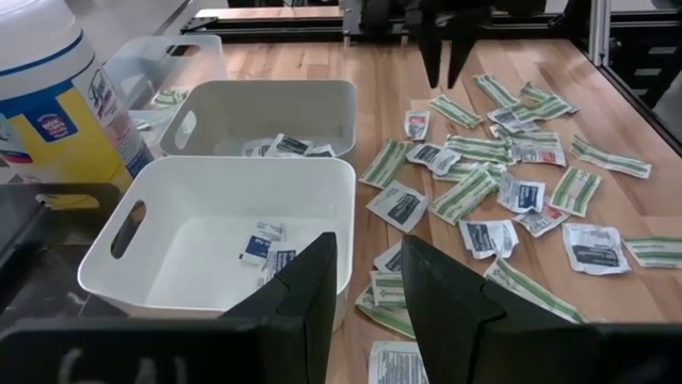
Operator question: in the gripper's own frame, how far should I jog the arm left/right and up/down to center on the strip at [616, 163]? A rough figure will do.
Move the gripper 31 centimetres right and 5 centimetres down.
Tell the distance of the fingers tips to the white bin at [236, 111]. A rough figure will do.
That's about 38 centimetres.
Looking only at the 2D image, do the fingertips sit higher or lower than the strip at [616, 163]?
The fingertips are lower in the 2D image.
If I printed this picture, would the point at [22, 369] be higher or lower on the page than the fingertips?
The point at [22, 369] is lower in the picture.
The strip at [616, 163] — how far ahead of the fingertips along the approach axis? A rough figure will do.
Approximately 30 centimetres.
